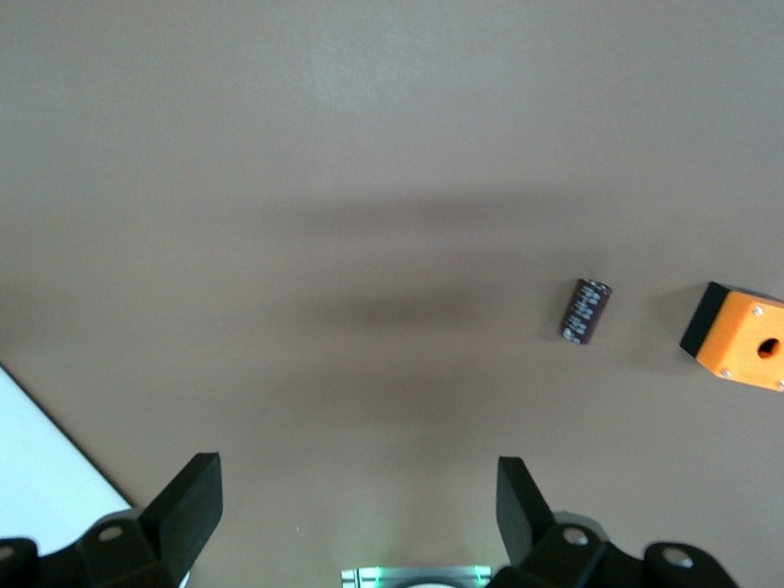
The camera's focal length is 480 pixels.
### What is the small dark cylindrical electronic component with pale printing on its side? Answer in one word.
Capacitor

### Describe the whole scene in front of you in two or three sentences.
Two black gripper fingers reach in from the bottom of the view over a plain greyish surface. A small dark cylinder with pale printing lies right of centre, and an orange and black block with a round hole is partly cut off at the right edge. A bright white panel fills the lower left corner, and a shiny object with a greenish glow sits at the bottom between the fingers.

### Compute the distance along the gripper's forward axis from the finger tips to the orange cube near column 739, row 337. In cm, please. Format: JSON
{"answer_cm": 26}

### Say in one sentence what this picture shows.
It shows a view past your black gripper fingers of a mostly bare grey surface with a few small objects on it.

